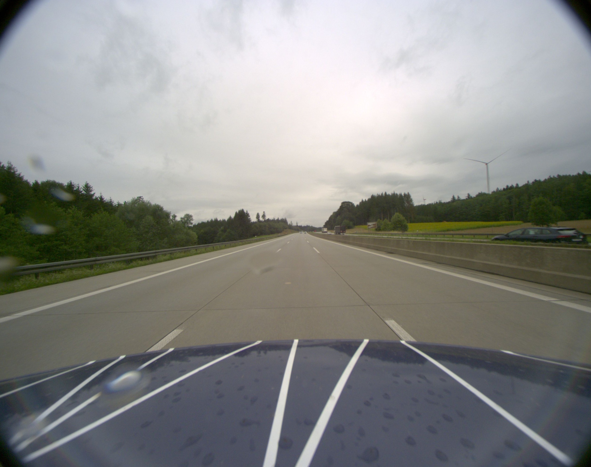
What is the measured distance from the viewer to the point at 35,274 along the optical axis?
7465 millimetres

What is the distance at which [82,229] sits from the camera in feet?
88.2

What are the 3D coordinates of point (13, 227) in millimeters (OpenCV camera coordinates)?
(-24835, -694, 18180)

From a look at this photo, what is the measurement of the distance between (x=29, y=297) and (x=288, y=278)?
8059 millimetres

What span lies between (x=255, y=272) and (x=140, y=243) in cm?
3948

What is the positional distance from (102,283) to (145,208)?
41.2m

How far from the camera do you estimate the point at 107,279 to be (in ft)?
28.6

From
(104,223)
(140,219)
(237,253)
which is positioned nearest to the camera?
(237,253)

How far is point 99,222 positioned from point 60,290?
27800mm

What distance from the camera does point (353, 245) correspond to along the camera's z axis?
77.1ft

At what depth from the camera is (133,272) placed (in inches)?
405

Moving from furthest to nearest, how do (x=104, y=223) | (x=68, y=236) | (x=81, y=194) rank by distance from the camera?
(x=81, y=194)
(x=104, y=223)
(x=68, y=236)

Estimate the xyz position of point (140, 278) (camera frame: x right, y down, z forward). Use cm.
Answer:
(-659, 181, 874)

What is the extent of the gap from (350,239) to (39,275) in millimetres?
25353

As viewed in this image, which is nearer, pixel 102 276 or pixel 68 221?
pixel 102 276

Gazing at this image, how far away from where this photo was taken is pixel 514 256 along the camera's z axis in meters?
6.27

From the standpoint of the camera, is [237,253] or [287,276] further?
[237,253]

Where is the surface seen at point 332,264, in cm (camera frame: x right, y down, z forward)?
(183, 148, 1063)

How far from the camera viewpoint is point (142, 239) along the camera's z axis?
39.6 meters

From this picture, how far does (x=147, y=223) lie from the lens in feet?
134

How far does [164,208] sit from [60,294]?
43.4m

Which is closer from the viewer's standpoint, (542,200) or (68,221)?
(68,221)

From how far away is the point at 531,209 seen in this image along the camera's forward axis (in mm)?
49574
